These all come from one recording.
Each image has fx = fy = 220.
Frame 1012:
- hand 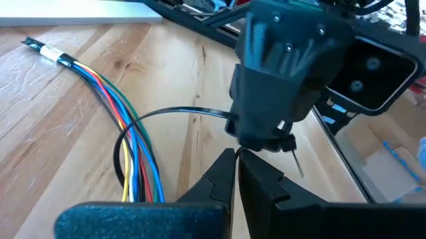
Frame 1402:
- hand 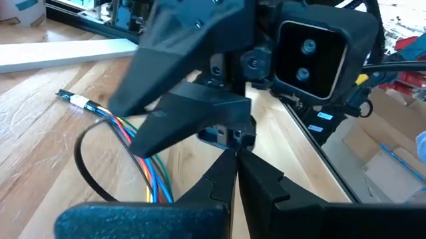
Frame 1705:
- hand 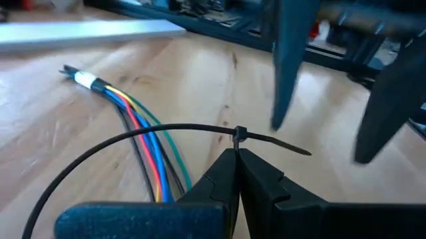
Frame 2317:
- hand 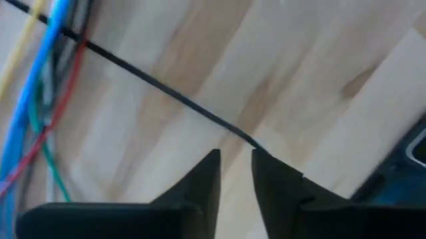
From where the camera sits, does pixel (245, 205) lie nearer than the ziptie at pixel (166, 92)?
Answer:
No
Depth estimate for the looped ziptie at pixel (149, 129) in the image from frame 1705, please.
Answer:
Approximately 14.5 centimeters
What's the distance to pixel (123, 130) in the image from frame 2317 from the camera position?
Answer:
Approximately 12.6 centimeters
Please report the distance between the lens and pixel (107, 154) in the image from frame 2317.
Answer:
Approximately 13.0 centimeters
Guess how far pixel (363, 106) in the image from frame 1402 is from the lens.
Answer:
Approximately 61.7 centimeters
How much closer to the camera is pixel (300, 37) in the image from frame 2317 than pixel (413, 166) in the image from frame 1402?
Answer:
204.4 centimeters
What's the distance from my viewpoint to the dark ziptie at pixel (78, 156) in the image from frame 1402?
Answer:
Approximately 18.6 centimeters
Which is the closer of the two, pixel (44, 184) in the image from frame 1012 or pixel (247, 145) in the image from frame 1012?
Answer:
Pixel (247, 145) in the image from frame 1012
